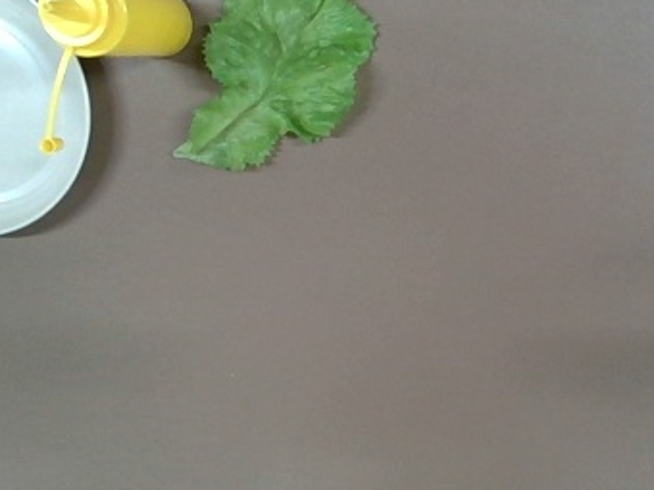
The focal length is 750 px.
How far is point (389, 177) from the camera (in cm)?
56.0
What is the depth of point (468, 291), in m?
0.58
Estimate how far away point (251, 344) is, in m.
0.60
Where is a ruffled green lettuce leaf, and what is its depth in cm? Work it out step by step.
Pixel: (279, 66)
Edges: (204, 54), (356, 91)
Apparent size = sqrt((356 - 204)^2 + (91 - 54)^2) = 156 px
Physical size: about 10.7 cm
Depth = focal length * physical size / apparent size = 750 * 10.7 / 156 = 51.4 cm
